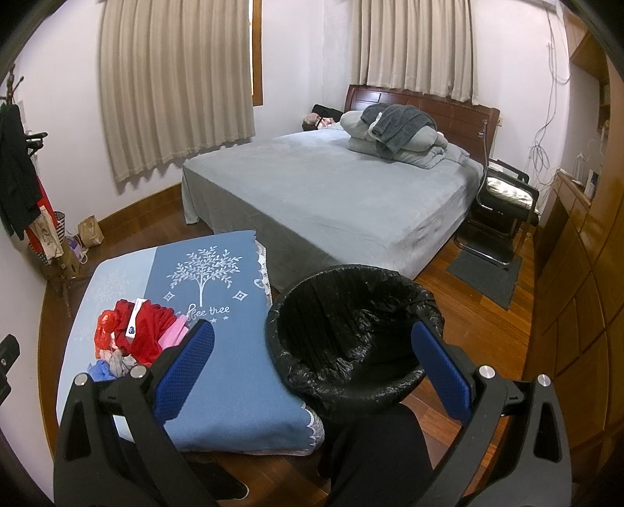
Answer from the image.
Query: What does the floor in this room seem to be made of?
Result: The floor seems to be made of brown wood.
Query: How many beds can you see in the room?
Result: One bed
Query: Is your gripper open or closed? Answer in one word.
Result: Open
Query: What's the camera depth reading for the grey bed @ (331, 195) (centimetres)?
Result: around 102.1 cm
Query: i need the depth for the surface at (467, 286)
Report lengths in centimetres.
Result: around 119.6 cm
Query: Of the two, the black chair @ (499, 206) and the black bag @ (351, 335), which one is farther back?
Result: the black chair
